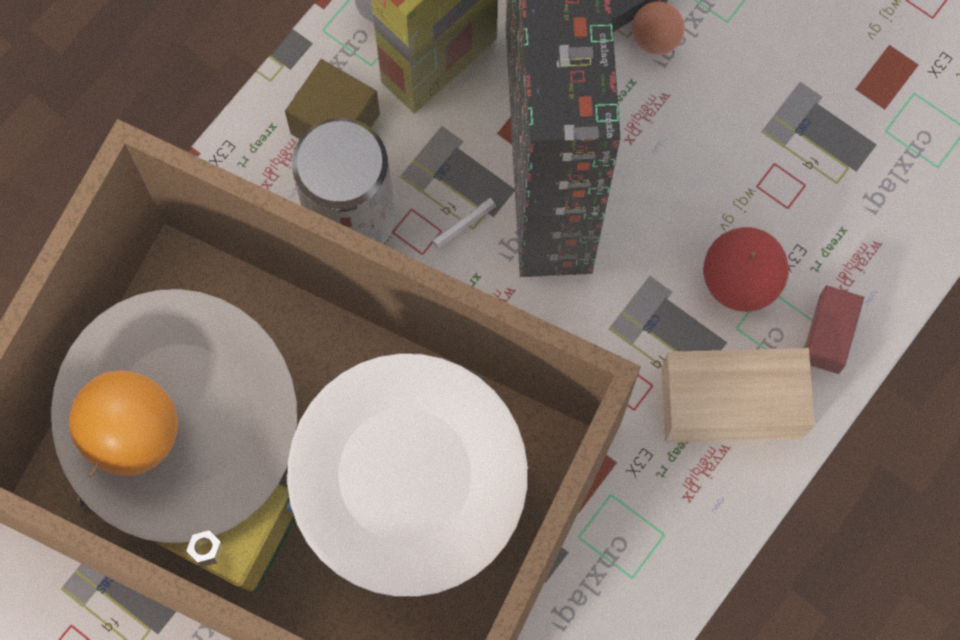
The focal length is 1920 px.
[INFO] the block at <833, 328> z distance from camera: 5 ft
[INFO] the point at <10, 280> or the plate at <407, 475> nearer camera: the plate at <407, 475>
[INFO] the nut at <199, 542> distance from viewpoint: 4 ft
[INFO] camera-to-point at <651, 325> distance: 5 ft
